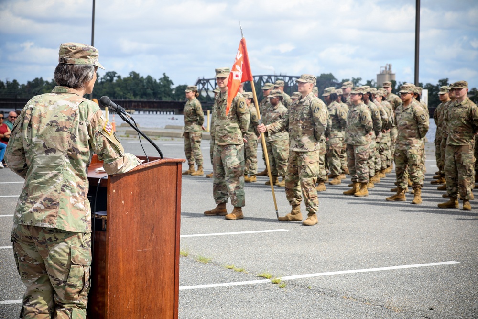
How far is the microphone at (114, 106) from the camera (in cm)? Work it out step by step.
Edges: (100, 98), (130, 118)
Physical size parallel to the image plane ~ 20.8 cm
Size in the image = sqrt((130 - 100)**2 + (118 - 98)**2) = 36 px
Focal length ~ 520 px
Distance from the camera = focal length * physical size / size in the image = 520 * 20.8 / 36 = 300.4 cm
